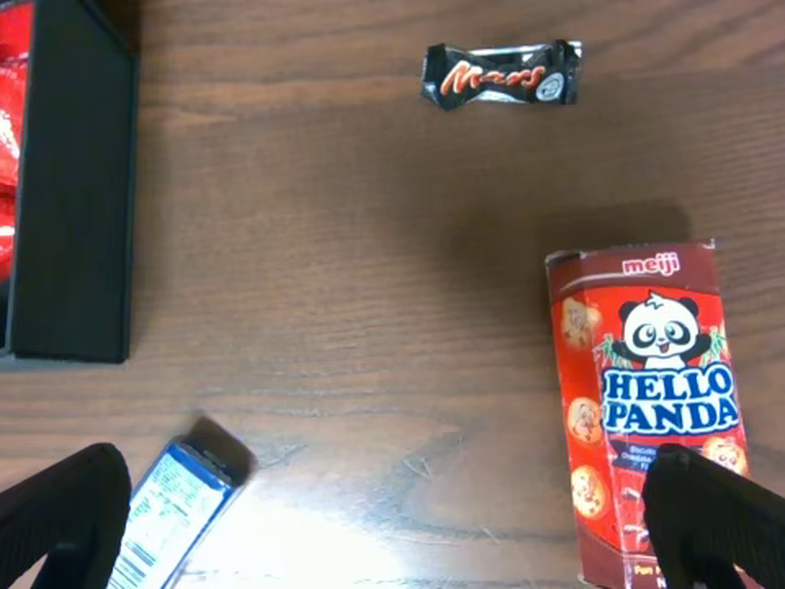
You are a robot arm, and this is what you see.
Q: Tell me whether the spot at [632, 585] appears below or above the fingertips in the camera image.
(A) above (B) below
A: B
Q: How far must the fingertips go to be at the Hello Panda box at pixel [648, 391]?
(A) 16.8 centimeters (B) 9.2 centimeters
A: A
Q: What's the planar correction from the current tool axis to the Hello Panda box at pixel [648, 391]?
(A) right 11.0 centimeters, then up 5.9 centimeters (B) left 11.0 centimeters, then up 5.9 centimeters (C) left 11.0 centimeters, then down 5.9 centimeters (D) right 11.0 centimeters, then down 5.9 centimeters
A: D
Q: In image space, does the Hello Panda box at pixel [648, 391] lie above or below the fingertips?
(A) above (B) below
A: A
